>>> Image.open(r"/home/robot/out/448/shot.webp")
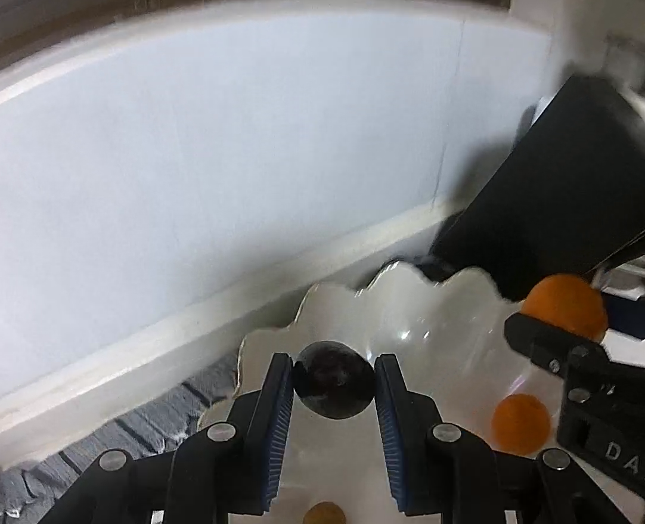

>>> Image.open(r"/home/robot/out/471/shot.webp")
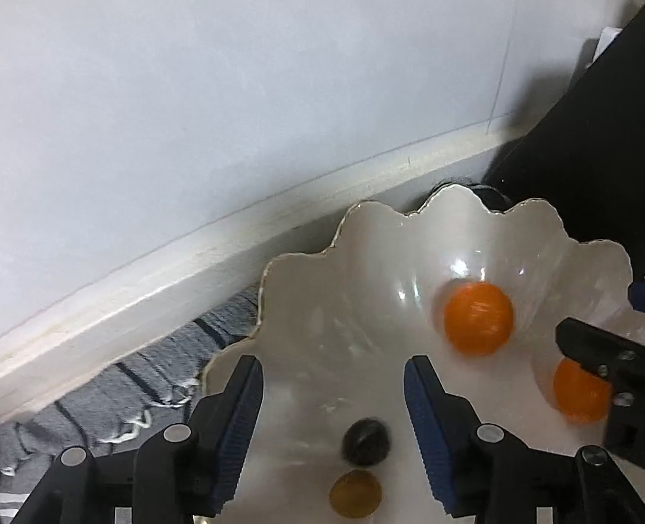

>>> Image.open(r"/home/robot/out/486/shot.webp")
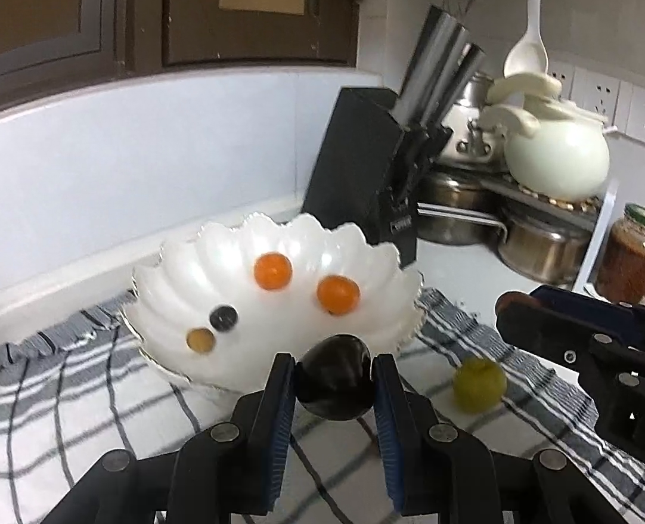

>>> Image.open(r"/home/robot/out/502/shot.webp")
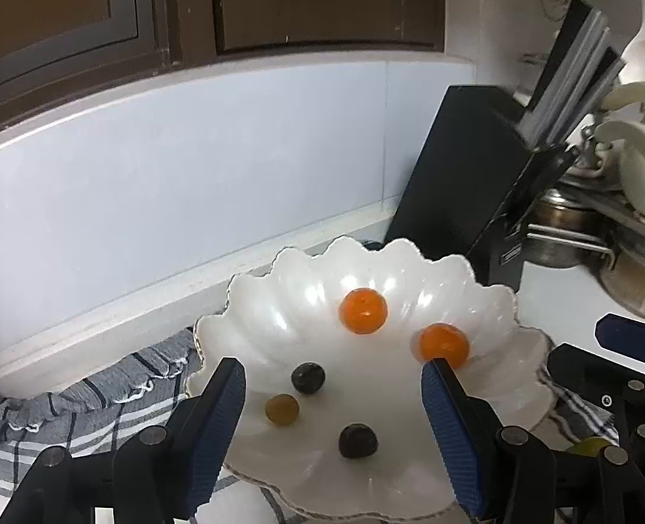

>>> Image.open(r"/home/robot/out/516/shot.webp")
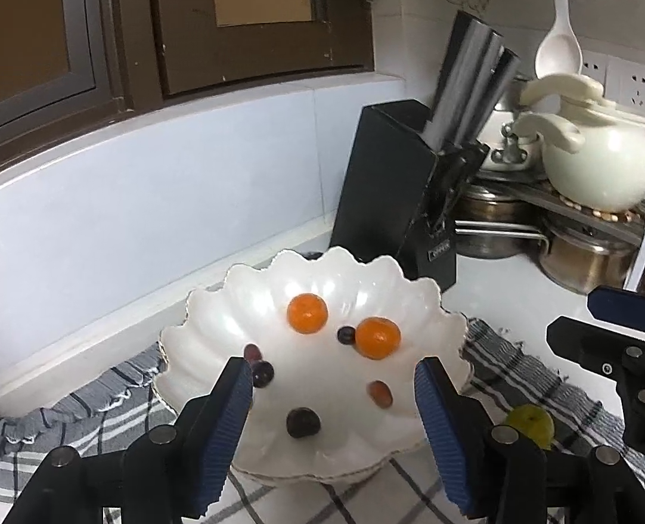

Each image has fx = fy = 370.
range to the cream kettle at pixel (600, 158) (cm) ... 31
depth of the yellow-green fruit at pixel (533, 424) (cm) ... 24
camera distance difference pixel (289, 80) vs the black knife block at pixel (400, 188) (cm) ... 11
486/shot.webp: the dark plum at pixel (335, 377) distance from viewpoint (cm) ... 11
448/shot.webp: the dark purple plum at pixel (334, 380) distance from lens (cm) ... 11
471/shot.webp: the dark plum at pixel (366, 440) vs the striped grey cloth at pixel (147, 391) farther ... striped grey cloth
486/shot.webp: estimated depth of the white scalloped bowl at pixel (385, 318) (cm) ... 36
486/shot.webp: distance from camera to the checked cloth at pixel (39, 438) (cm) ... 22
